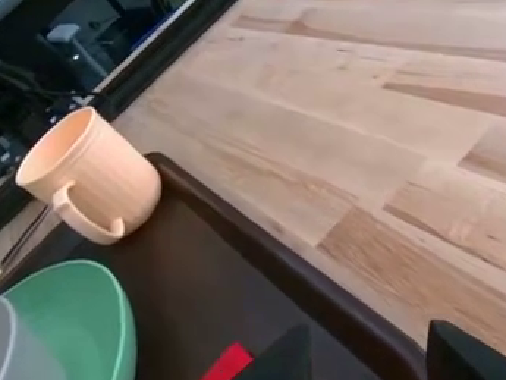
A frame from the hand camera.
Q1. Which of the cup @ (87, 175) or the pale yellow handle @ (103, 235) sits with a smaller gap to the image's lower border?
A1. the pale yellow handle

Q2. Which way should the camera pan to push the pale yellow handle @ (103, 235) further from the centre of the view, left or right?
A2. right

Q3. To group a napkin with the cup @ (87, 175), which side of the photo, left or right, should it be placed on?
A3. left

